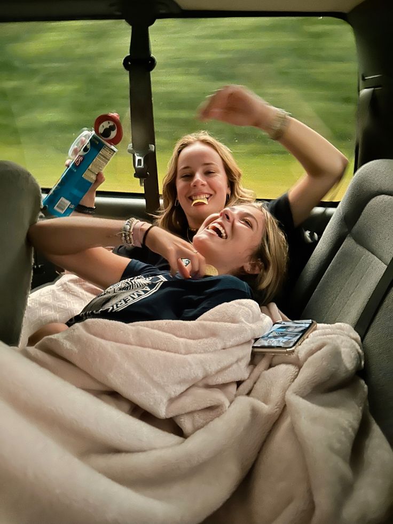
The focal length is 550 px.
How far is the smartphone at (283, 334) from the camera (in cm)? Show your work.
Edges: (252, 351), (315, 322)
Actual span parallel to the image plane ≈ 11.7 cm
Apparent span = sqrt((315 - 252)^2 + (351 - 322)^2) = 69 px
Depth = focal length * actual span / apparent span = 550 * 11.7 / 69 = 93.3 cm
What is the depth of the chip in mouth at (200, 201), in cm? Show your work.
Edges: (191, 203), (208, 201)
Actual span parallel to the image plane ≈ 3.3 cm
Apparent span = sqrt((208 - 191)^2 + (203 - 201)^2) = 17 px
Depth = focal length * actual span / apparent span = 550 * 3.3 / 17 = 106.8 cm
